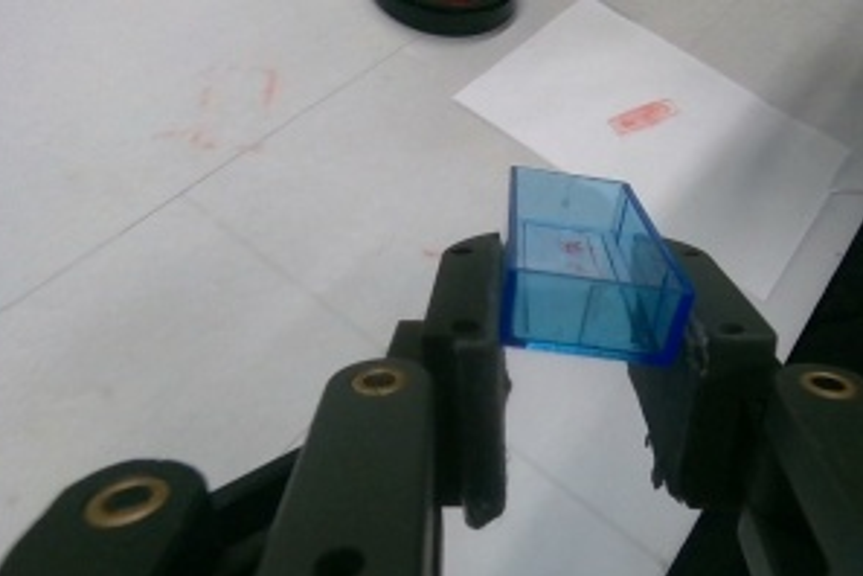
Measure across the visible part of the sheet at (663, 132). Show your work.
True size: about 14.6 cm
Opposite edges: (528, 43), (809, 229)
Size in the image = sqrt((809 - 528)^2 + (229 - 43)^2) = 337 px
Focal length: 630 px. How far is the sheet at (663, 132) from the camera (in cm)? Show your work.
Distance = focal length * true size / size in the image = 630 * 14.6 / 337 = 27.3 cm
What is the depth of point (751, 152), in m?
0.27
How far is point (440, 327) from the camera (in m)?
0.09
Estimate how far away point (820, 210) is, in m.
0.26
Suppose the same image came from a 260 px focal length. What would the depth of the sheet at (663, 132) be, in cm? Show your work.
Distance = focal length * true size / size in the image = 260 * 14.6 / 337 = 11.3 cm
